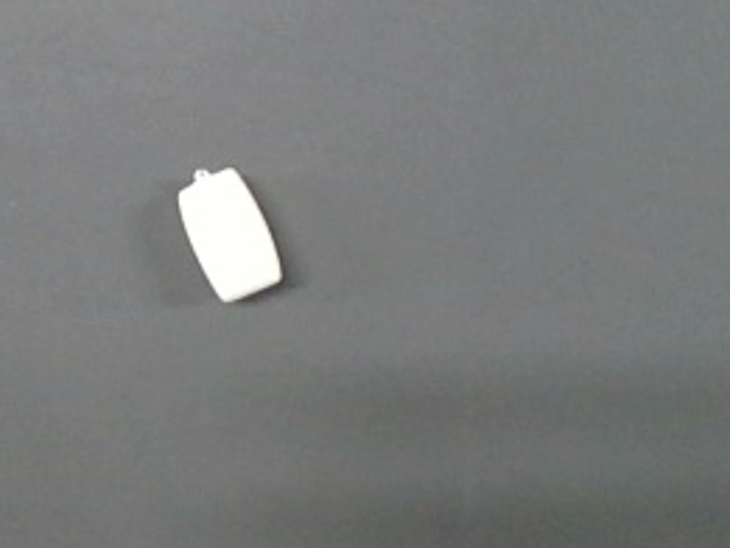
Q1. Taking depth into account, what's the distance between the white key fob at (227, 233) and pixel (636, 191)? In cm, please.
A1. 22 cm

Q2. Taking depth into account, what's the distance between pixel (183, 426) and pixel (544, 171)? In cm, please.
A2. 24 cm

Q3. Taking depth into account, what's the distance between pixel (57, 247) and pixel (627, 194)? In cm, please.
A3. 30 cm

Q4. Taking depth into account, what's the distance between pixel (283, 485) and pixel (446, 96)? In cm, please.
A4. 23 cm

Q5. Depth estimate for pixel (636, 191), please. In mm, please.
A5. 592 mm

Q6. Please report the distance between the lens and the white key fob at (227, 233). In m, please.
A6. 0.56 m

